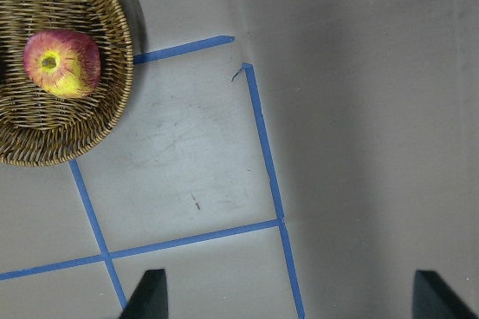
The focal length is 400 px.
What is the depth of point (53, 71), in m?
0.41
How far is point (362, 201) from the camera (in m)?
0.52
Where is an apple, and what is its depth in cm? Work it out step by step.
Location: (61, 57)
Opposite edges: (61, 29), (61, 97)
Size in the image = 97 - 29 = 68 px
Real size: about 6.9 cm
Distance from the camera = focal length * real size / size in the image = 400 * 6.9 / 68 = 40.6 cm
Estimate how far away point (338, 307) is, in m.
0.56
